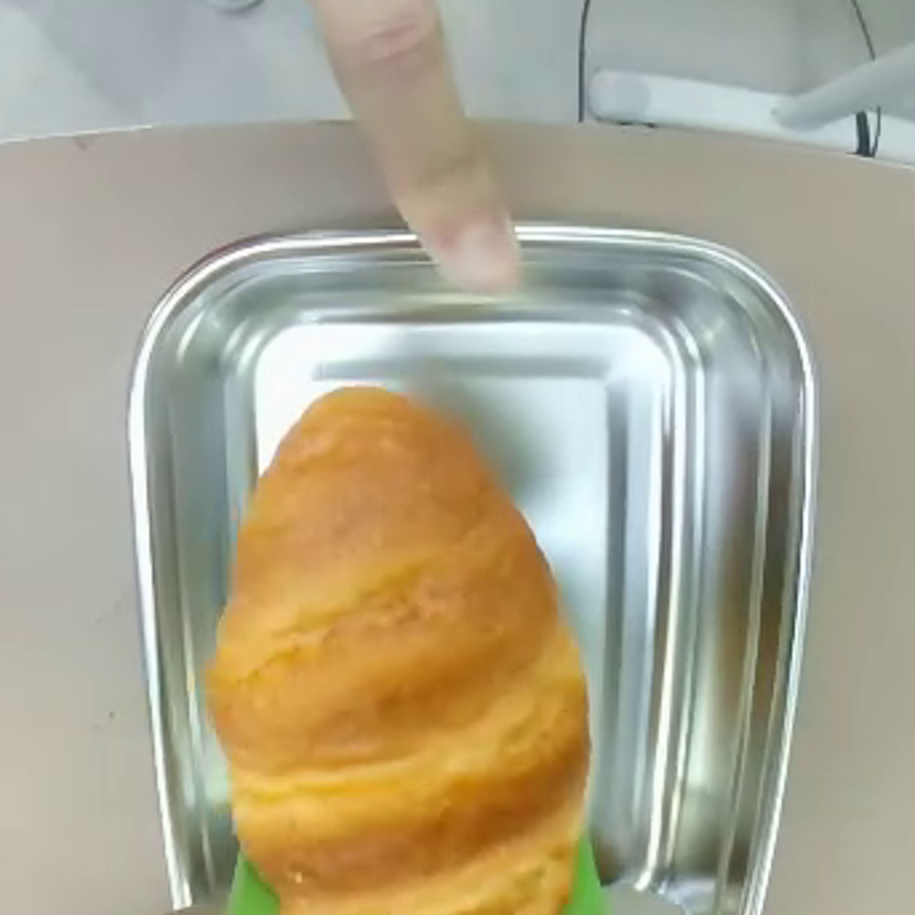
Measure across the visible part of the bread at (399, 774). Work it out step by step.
Real size ≈ 4.4 cm
Edges: (227, 757), (583, 793)
Apparent size = sqrt((583 - 227)^2 + (793 - 757)^2) = 358 px
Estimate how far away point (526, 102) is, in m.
0.996
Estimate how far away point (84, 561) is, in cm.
23.1
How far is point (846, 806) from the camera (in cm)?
24.7
